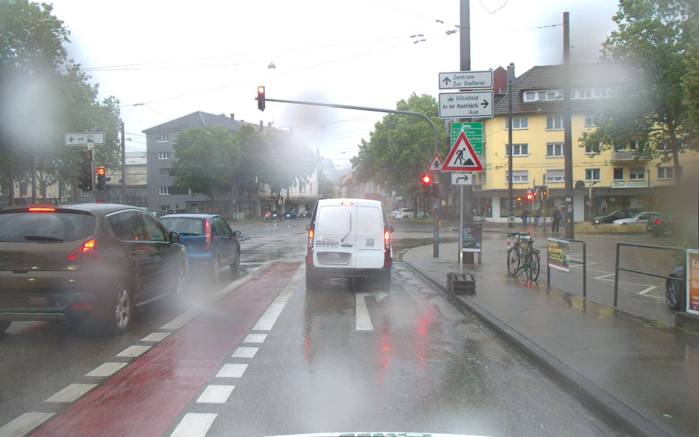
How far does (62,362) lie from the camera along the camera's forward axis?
6533 mm

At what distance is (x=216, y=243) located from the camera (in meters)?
13.0

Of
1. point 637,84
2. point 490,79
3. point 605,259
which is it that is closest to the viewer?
point 490,79

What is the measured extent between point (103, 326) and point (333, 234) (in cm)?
529

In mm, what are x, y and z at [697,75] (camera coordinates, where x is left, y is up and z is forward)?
(-13359, 5178, 22944)

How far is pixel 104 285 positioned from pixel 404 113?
13.8 meters

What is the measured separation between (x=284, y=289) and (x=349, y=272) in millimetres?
1292

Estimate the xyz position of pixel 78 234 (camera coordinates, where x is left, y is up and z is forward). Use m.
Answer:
(3.23, -0.22, 6.85)

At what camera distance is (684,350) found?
21.4 ft

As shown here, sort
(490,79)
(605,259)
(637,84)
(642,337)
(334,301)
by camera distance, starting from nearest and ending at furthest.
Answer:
(642,337) → (334,301) → (490,79) → (605,259) → (637,84)

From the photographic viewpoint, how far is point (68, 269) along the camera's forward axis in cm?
665

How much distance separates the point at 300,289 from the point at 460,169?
3765 millimetres

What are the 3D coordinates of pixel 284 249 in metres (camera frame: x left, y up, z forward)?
(1.35, -0.63, 11.32)

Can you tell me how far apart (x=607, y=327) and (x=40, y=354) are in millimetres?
6834

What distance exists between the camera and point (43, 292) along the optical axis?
6.62m

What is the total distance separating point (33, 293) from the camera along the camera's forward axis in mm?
6345

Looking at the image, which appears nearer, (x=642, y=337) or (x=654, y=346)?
(x=654, y=346)

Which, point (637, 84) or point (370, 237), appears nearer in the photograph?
point (370, 237)

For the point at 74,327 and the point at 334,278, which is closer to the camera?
the point at 74,327

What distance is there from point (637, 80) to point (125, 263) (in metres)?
39.0

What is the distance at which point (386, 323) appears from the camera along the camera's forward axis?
1139 centimetres

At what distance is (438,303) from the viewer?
11032 millimetres

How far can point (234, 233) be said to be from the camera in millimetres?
15113
